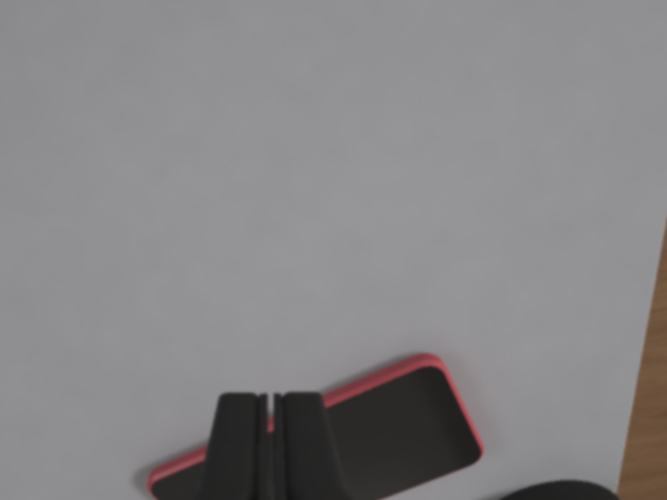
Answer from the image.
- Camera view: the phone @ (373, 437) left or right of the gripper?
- Right.
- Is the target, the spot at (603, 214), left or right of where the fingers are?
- Right.
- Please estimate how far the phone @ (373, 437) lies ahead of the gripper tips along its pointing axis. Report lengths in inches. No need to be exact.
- 4 inches.
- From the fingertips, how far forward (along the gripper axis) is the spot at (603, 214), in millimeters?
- 122 millimeters.
